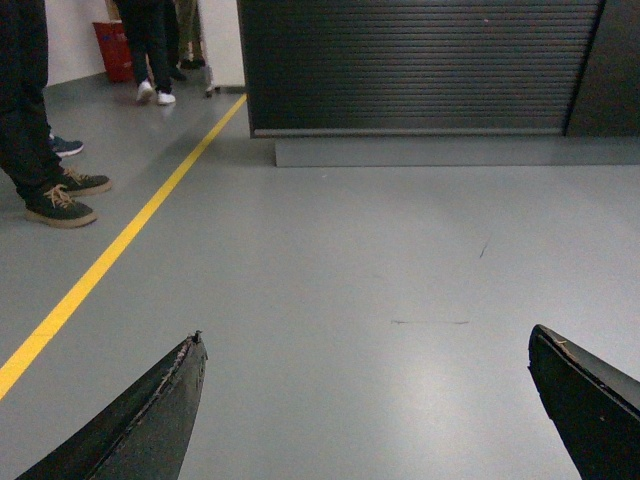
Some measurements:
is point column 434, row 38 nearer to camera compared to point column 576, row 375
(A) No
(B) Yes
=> A
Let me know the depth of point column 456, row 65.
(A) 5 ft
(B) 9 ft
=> A
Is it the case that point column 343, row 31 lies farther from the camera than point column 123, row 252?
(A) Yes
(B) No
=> A
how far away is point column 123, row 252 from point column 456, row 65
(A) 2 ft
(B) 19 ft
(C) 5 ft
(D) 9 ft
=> C
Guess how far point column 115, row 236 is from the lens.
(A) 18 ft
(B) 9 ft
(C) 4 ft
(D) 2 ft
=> C
